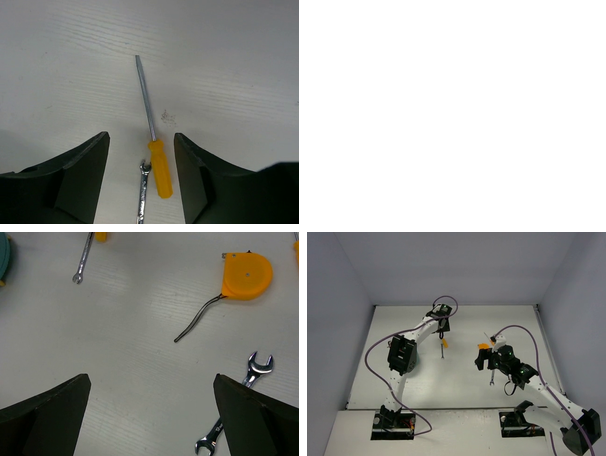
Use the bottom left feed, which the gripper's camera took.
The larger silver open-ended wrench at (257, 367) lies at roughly 0.258m from the camera.
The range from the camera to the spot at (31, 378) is 0.347m.
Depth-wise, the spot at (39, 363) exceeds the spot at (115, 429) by 0.050m.
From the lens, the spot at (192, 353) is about 0.283m away.
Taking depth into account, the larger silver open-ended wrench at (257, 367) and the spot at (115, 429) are 0.203m apart.
